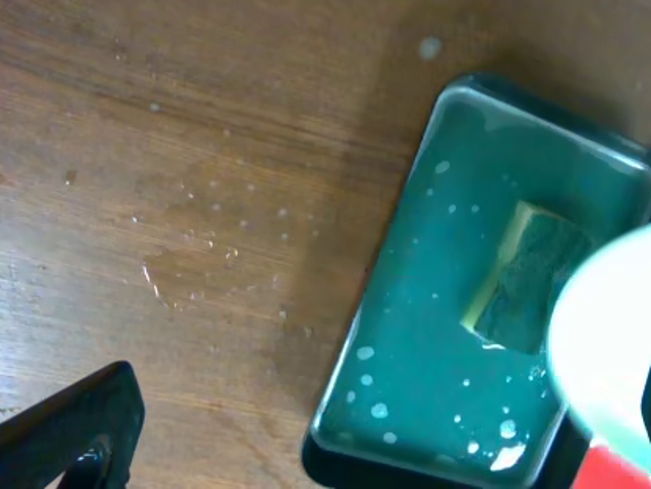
depth at the sponge located at x=543, y=246 (centimeters): 34
the sponge located at x=543, y=246 L/R: right
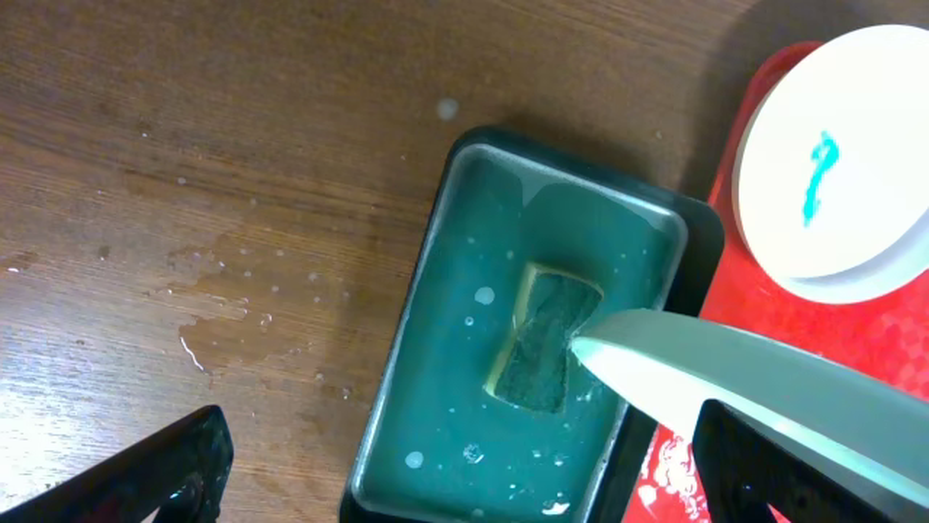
depth at the sponge located at x=556, y=298 (centimeters): 32
the sponge located at x=556, y=298 L/R: right
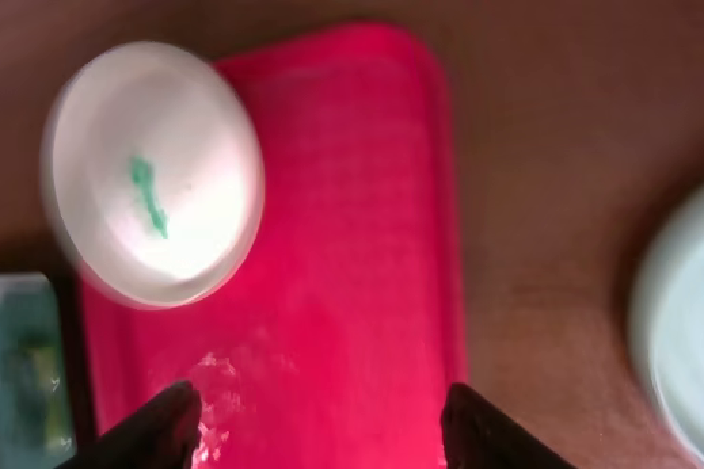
depth at the white plate located at x=151, y=155 (centimeters): 35
the white plate located at x=151, y=155 L/R: left
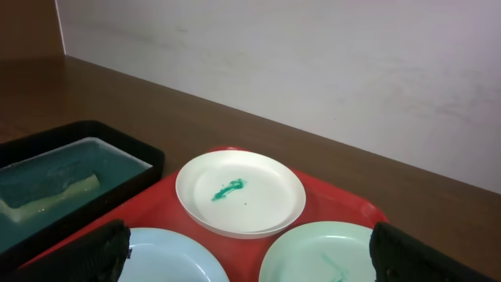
depth at the white plate located at x=249, y=211 (centimeters): 35
